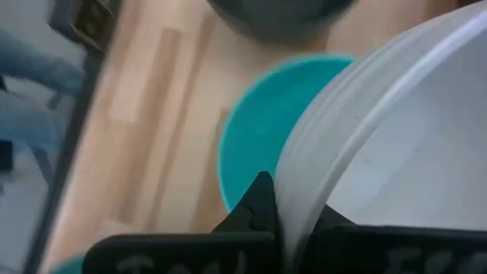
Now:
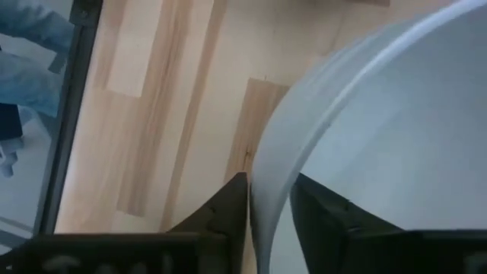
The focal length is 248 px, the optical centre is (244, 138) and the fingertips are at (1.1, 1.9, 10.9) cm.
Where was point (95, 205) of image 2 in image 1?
[91, 213]
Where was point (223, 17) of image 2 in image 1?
[202, 64]
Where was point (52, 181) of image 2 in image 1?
[54, 192]
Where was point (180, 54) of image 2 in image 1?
[167, 91]
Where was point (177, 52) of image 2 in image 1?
[164, 91]
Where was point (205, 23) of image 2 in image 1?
[188, 69]
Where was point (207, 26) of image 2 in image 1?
[190, 71]
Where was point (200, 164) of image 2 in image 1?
[181, 177]
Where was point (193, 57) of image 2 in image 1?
[177, 94]
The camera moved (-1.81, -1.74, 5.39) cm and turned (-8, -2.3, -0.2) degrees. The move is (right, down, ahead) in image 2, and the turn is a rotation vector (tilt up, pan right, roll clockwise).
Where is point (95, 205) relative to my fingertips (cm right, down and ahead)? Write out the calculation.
Same point in image 1: (91, 213)
Lens distortion: small
Without the rotation = (91, 213) rotated by (8, 2.3, 0.2) degrees = (109, 175)
Disparity in y = 175 − 205 = -30 px
Pixels from centre = 175 − 138 = 37 px
Depth = (focal length × move down − pixels from centre × move ahead) ÷ disparity = (248 × (-1.74) − 37 × 5.39) ÷ (-30) = (-431.52 − 199.43) ÷ (-30) = -630.95 ÷ (-30) = 21.0 cm
Right of the camera ≈ -12.8 cm
Down from the camera ≈ 5.7 cm
From the fingertips = (right, down, depth) − fingertips = (-12.8, 5.7, 21.0) − (1.1, 1.9, 10.9) = (-13.9, 3.8, 10.1) cm
Between the fingers? no
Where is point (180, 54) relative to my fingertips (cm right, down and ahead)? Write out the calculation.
Same point in image 1: (167, 91)
Lens distortion: small
Without the rotation = (167, 91) rotated by (8, 2.3, 0.2) degrees = (175, 54)
Disparity in x = 175 − 180 = -5 px, too small to triangulate
Estimated depth ≈ 20.4 cm
Right of the camera = (x − centre x) × depth ÷ focal length = (180 − 244) × 20.4 ÷ 248 = -5.3 cm
Down from the camera = (y − centre y) × depth ÷ focal length = (54 − 138) × 20.4 ÷ 248 = -6.9 cm
From the fingertips = (right, down, depth) − fingertips = (-5.3, -6.9, 20.4) − (1.1, 1.9, 10.9) = (-6.4, -8.8, 9.5) cm
Between the fingers? no
